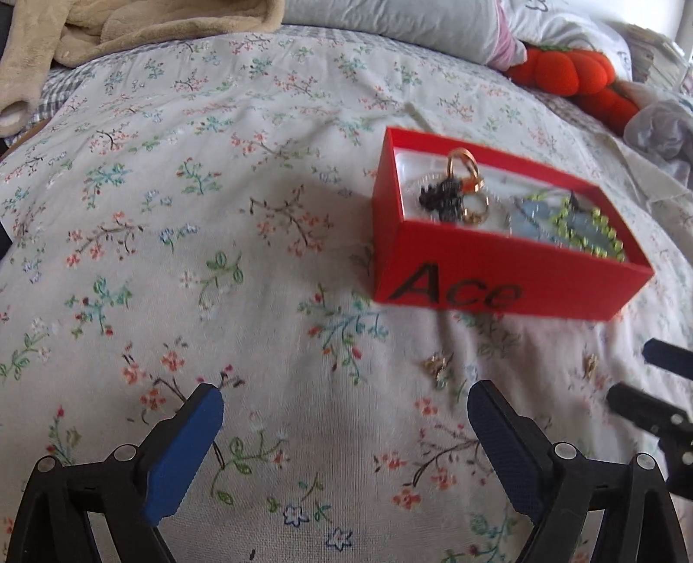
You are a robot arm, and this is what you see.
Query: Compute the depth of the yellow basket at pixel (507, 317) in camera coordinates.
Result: I'd need a view that shows the yellow basket, and this one doesn't.
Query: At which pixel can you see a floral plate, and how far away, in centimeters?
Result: There isn't a floral plate in this view.
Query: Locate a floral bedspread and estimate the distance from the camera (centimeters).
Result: (217, 217), 17.5 centimetres
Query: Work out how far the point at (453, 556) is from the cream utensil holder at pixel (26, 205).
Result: I can't answer that: there isn't a cream utensil holder in the photo.
